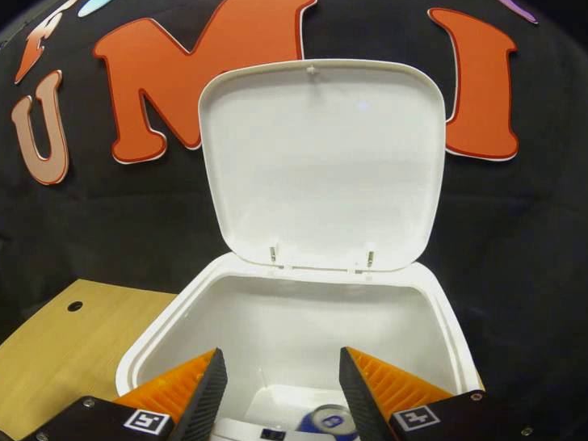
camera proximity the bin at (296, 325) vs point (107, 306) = the bin at (296, 325)
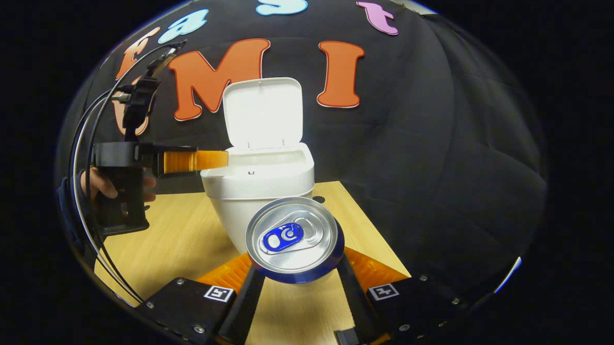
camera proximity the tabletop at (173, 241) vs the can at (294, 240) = the can
